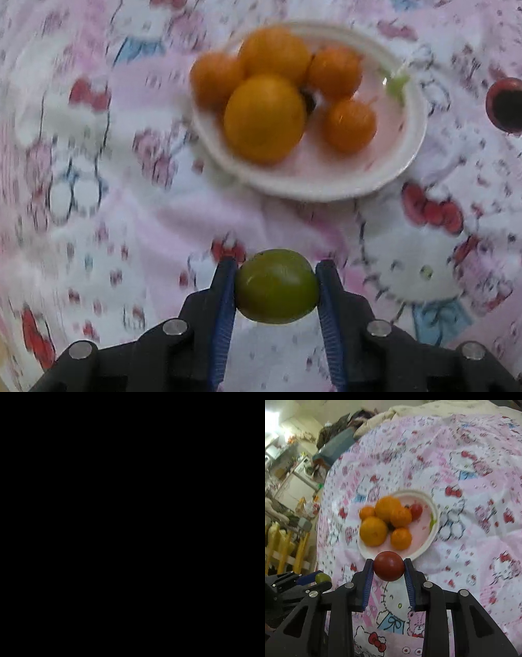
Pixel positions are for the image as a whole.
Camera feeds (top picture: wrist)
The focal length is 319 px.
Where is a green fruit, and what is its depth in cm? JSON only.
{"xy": [277, 286], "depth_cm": 10.5}
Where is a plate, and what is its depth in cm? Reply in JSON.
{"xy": [408, 158], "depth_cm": 22.6}
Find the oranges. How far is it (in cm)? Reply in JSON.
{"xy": [264, 116], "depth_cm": 21.0}
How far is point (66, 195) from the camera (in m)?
0.202
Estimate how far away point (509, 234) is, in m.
0.214
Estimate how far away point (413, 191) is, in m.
0.239
